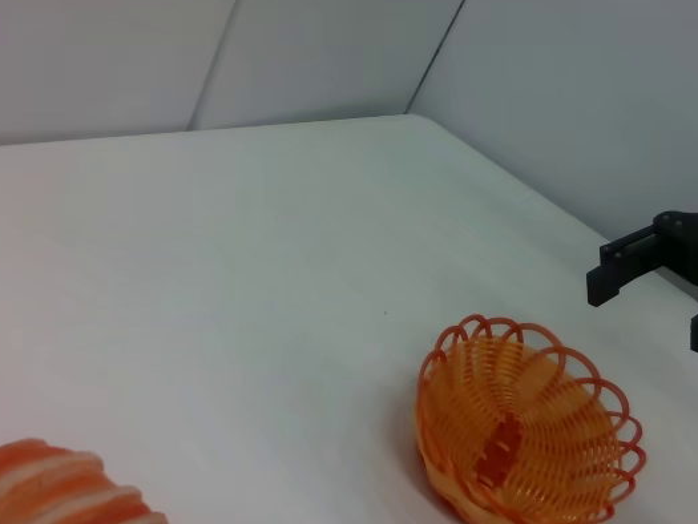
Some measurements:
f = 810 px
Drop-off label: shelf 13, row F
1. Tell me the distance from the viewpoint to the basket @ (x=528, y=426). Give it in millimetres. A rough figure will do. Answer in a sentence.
The camera is separated from the basket @ (x=528, y=426) by 455 millimetres.
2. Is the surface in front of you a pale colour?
Yes, it's whitish.
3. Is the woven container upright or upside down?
Upright, with its opening facing up.
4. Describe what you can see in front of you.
A woven orange basket with a looped rim sits on a plain white table, with a black gripper finger at the right edge of the view. Part of an orange object with pale stripes or ridges shows in the bottom left corner. Pale grey panels stand behind the table.
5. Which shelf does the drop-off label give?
Shelf 13.
